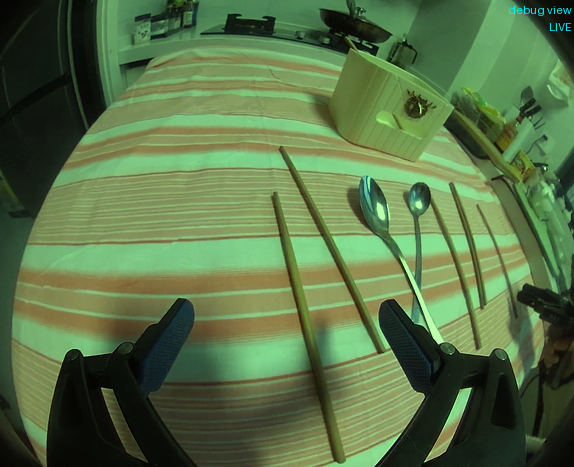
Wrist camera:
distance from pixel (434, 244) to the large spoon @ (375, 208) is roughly 99 mm
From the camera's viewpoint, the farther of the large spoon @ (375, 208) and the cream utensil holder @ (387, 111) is the cream utensil holder.
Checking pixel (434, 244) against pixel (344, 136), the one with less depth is pixel (434, 244).
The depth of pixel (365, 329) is 157 mm.
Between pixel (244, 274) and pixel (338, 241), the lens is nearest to pixel (244, 274).
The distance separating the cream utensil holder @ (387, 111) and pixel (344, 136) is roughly 76 mm.
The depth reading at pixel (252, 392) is 119 mm.
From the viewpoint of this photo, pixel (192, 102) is 274 mm away.
